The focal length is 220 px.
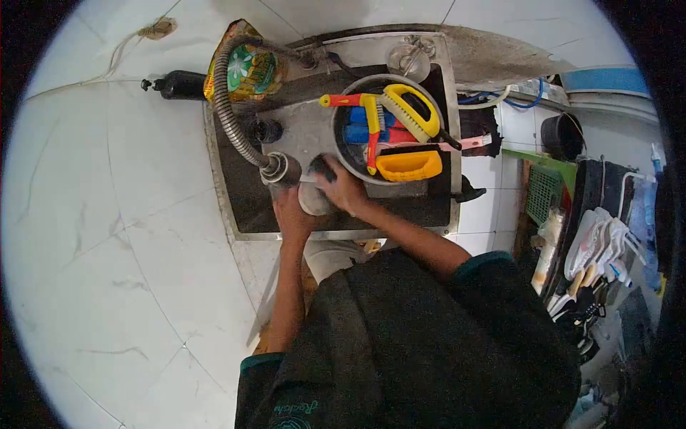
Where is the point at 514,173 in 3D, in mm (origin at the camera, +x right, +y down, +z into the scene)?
(1055, -290, 966)

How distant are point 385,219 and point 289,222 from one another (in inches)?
7.46

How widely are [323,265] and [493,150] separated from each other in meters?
1.12

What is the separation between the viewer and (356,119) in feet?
1.29

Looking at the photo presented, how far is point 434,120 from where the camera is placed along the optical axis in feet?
0.99

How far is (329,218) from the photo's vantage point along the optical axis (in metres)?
0.49

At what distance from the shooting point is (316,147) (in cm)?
64.7

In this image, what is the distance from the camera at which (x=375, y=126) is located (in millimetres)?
367

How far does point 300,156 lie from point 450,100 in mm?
466

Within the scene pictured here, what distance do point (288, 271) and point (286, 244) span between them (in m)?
0.06

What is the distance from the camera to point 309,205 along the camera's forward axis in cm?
44.2

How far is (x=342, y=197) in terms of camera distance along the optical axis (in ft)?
1.42

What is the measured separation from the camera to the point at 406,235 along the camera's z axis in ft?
1.28

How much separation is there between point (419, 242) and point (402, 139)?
0.685 feet

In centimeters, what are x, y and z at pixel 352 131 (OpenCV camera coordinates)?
(2.9, -17.8, 40.6)

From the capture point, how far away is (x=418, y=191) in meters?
0.61

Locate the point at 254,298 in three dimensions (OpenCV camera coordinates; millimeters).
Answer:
(-288, 264, 692)
